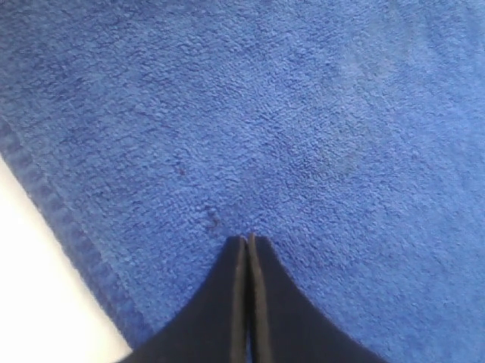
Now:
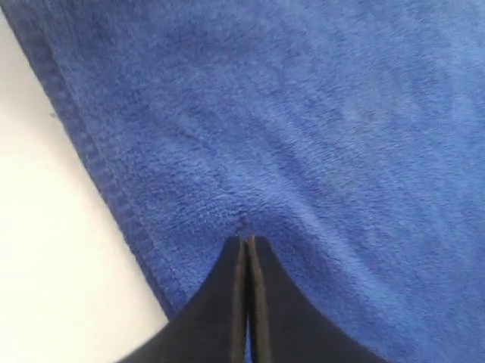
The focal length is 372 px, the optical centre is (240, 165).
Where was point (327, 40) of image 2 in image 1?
out of view
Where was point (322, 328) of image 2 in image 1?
on the gripper
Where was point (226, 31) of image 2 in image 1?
out of view
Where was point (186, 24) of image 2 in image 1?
out of view
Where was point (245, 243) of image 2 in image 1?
on the gripper
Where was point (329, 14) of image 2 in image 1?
out of view
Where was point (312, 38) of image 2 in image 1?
out of view
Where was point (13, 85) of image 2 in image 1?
out of view
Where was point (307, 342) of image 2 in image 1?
on the gripper
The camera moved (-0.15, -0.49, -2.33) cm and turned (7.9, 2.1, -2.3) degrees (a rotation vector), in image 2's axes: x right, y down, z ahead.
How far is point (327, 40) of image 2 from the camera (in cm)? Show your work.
Same point in image 1: out of view, so can't triangulate
Depth: about 17.9 cm
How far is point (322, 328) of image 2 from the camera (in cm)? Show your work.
Same point in image 1: it moves with the camera, so can't triangulate
Depth: about 7.0 cm
